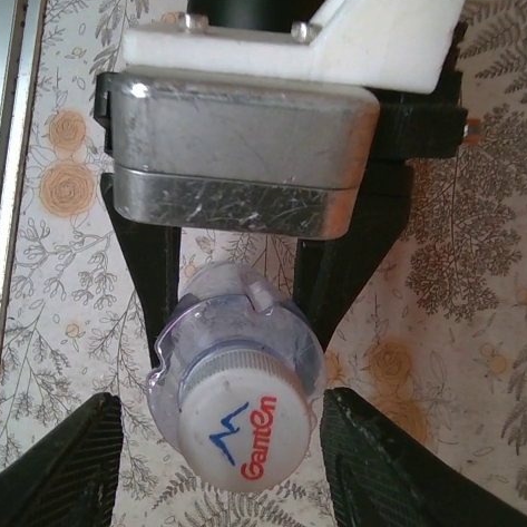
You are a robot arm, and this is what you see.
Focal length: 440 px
Q1. Report the depth value at the labelled bottle.
A1. 9.7 centimeters.

Q2. Estimate the distance that separates the white cap at (246,416) and the labelled bottle at (238,379).
A2. 0.9 centimeters.

Q3. Judging by the image, how wide do you think the white cap is?
A3. 3.0 centimeters.

